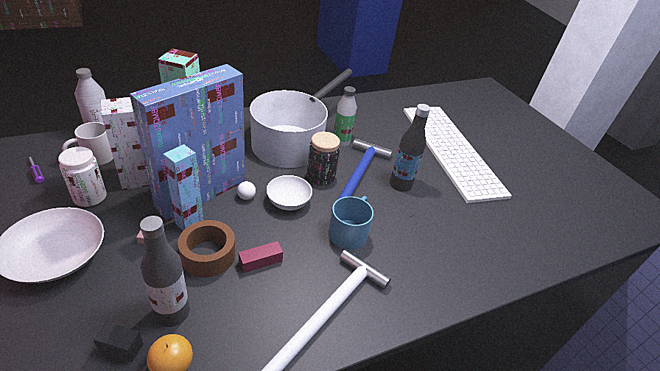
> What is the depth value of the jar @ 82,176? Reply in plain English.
Around 85.8 centimeters.
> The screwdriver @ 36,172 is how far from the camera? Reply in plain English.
It's about 95.0 centimeters away.
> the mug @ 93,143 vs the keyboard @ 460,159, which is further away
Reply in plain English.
I'd go with the keyboard.
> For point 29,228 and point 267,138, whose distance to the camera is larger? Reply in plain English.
point 267,138
